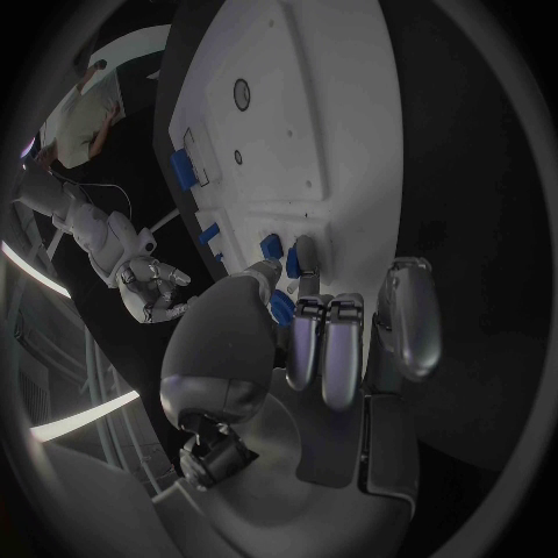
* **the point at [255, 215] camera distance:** 173 mm
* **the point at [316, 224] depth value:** 116 mm
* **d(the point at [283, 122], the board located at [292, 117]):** 9 mm
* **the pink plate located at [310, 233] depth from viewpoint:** pink plate not found
